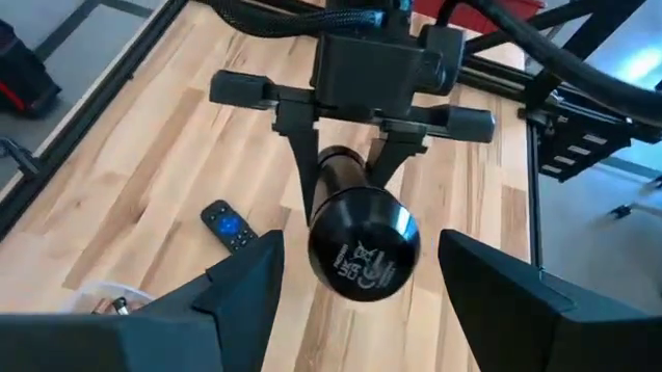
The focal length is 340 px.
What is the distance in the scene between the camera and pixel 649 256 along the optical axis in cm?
144.0

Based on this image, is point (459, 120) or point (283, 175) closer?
point (459, 120)

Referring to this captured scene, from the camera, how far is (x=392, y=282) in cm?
12.5

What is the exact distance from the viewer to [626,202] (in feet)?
5.154

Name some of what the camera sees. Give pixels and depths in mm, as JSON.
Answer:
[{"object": "black flashlight", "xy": [358, 233], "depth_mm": 121}, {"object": "small black remote", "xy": [228, 224], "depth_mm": 460}]

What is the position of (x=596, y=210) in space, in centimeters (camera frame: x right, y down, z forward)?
(121.9, 11.3, 151.8)

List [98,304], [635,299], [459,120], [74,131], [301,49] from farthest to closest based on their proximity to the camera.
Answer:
[635,299] > [301,49] > [74,131] > [98,304] > [459,120]

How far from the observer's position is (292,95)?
213 mm

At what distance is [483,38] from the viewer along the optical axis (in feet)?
1.968

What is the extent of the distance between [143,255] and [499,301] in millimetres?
471

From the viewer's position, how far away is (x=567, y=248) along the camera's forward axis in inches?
54.89

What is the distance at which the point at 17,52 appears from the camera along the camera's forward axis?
108.9 cm

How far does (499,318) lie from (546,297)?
1.5 centimetres

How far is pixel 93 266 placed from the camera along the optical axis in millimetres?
427

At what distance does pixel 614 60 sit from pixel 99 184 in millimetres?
2503

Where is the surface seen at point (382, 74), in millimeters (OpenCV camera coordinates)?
(24, -51, 155)

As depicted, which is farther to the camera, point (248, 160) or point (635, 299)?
point (635, 299)

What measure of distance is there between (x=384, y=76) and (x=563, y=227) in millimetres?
1643
